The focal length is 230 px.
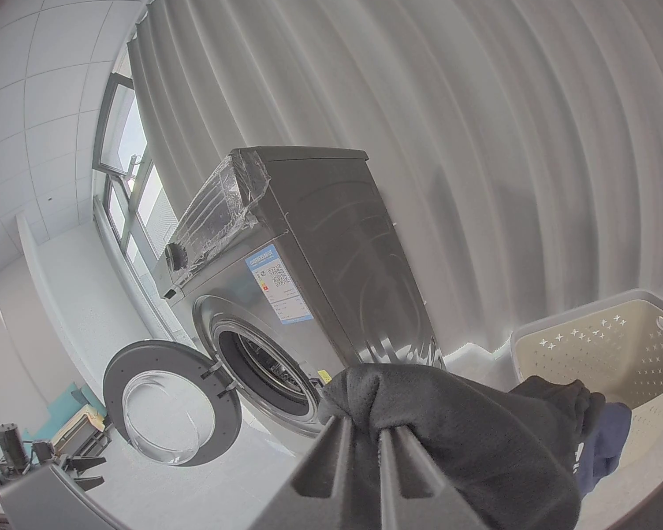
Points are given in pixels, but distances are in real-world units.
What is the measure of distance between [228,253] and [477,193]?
704 mm

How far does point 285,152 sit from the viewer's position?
1.064 ft

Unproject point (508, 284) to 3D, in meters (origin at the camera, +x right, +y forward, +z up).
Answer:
(0.647, 0.688, -0.060)

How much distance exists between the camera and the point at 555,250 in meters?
0.505

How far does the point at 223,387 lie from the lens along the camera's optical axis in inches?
23.21

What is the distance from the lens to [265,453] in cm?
79.8

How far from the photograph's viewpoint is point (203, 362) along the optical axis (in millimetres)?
587

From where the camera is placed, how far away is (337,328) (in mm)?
315

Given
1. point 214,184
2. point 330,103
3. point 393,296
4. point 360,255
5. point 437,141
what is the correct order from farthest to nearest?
point 330,103, point 437,141, point 393,296, point 360,255, point 214,184

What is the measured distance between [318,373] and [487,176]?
0.744 m

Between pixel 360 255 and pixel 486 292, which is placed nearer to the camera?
pixel 360 255

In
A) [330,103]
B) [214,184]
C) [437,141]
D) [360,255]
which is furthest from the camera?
[330,103]

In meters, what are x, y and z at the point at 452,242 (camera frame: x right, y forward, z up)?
(0.403, 0.700, 0.084)

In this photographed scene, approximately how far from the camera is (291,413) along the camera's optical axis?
0.537 m

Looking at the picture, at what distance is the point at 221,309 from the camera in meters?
0.454

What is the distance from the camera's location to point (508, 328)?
71.8cm

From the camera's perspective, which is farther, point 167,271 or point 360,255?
point 167,271

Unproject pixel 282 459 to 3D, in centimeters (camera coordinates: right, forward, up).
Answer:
(-22.3, 72.9, -77.7)

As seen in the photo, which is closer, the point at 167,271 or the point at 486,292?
the point at 167,271

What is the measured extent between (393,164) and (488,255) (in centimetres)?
44.0

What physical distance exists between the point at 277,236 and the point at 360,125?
599 millimetres

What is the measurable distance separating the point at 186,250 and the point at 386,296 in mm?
403

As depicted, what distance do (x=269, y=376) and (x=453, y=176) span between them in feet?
2.695
